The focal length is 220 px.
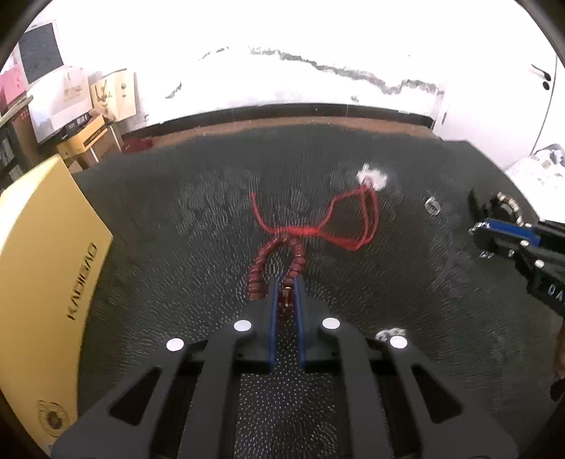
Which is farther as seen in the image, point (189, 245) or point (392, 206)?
point (392, 206)

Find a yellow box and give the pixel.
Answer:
(46, 268)

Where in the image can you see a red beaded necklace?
(296, 254)

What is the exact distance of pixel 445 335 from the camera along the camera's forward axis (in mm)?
119

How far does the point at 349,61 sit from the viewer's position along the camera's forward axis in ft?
3.499

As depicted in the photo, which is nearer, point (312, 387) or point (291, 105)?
point (312, 387)

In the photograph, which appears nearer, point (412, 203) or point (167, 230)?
point (167, 230)

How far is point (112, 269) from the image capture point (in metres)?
0.157

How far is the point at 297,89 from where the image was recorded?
121.0cm

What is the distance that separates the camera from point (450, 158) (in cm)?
28.2

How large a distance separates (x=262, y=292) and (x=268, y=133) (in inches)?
9.33

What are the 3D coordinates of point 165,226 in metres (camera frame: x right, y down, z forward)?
(-0.115, -0.003, 0.190)

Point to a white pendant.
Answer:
(373, 176)

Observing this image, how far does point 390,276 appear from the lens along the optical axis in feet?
0.511

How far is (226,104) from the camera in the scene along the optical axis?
123.3cm

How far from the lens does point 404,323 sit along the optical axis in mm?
131

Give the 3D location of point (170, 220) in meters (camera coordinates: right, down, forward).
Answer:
(-0.111, -0.008, 0.195)

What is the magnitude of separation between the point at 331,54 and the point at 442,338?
59.39 inches

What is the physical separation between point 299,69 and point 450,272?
4.639 ft

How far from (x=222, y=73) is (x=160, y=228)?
1328 mm
